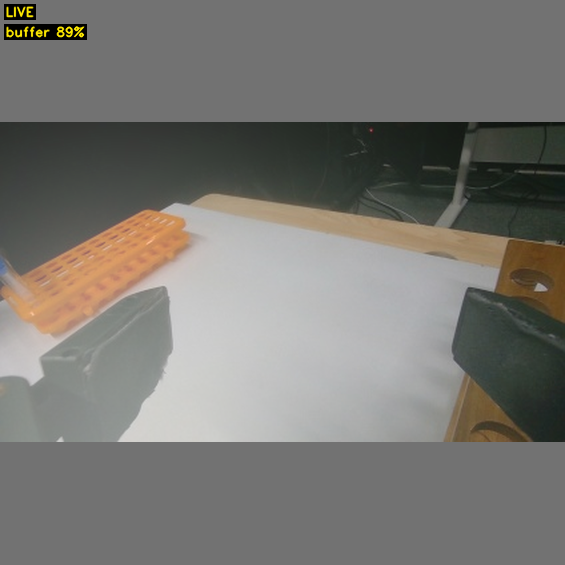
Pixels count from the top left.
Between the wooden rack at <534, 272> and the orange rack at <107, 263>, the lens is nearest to the wooden rack.
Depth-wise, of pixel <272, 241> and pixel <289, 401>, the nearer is pixel <289, 401>.
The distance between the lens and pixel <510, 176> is 1.657 meters.
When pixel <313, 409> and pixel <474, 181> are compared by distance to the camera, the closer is pixel <313, 409>.
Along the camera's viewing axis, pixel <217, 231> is 0.508 meters out.
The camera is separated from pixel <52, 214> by 0.857 meters.
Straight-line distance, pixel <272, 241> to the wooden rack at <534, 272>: 0.321 meters.
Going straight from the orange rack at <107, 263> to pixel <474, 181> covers 1.988 meters.
